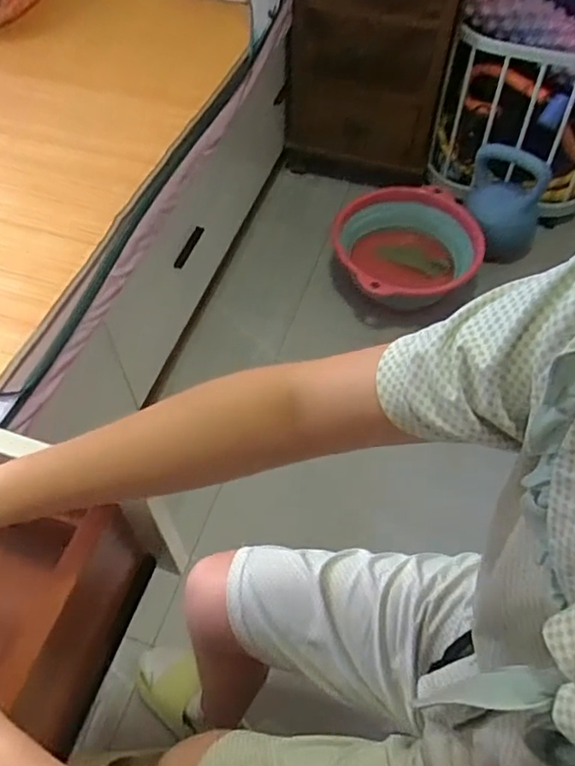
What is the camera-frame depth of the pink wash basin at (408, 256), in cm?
146.1
